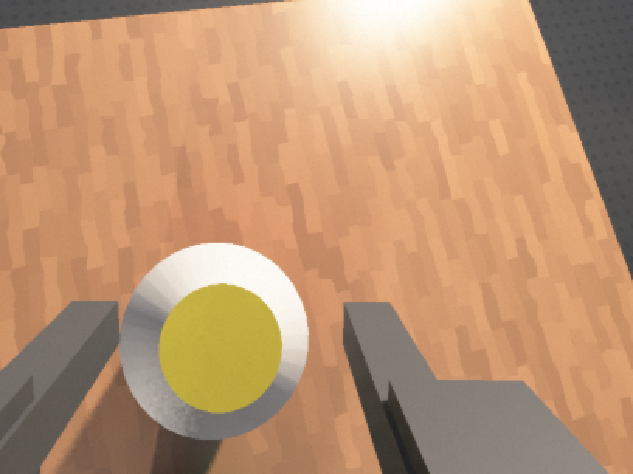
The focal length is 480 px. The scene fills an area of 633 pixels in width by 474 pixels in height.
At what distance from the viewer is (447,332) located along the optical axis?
305 mm

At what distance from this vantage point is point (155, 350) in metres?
0.139

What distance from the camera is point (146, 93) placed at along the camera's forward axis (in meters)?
0.283

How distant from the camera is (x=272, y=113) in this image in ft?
0.986

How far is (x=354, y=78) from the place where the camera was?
318 mm

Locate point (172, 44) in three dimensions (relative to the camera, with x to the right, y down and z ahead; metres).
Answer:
(-0.093, -0.125, 0.292)

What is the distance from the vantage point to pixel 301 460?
0.899ft

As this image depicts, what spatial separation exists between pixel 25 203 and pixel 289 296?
0.609 feet

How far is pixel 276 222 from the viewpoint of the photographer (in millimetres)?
291

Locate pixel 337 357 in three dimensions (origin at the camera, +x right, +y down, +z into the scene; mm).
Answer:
(10, 68, 287)

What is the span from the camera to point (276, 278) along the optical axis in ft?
0.547

